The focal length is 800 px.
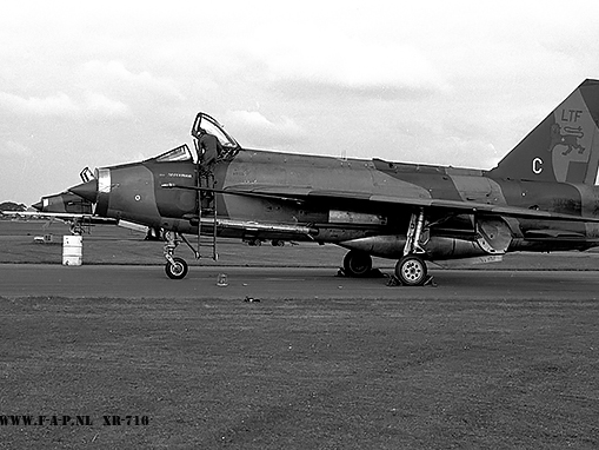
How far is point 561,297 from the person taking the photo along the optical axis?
17.0m

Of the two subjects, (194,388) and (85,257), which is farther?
(85,257)

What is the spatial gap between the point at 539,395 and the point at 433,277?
52.4 ft

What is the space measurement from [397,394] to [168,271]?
13.4m

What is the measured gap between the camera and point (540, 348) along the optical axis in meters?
9.67

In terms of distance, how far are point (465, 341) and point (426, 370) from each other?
225 cm

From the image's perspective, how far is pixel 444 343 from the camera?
32.2 ft

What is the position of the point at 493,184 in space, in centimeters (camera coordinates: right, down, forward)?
(548, -115, 2268)

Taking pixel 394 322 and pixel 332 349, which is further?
pixel 394 322

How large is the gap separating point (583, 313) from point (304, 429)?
925 cm

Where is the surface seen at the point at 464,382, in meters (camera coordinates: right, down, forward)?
(1.53, 1.46, 7.45)

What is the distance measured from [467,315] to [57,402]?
826cm

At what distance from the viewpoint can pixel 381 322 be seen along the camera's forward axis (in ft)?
38.8

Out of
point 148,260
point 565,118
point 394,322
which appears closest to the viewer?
point 394,322

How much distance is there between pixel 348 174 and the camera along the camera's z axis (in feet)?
69.9

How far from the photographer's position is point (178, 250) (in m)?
37.6

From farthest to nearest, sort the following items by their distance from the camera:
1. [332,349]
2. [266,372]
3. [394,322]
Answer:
[394,322]
[332,349]
[266,372]

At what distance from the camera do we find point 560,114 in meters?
23.5

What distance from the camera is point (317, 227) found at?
20.7 m

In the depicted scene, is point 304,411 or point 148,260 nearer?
point 304,411

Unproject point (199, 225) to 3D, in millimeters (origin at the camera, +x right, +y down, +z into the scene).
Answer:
(-2480, 15, 19970)

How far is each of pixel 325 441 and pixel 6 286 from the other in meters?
12.7

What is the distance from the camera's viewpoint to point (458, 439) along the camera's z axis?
5.50m
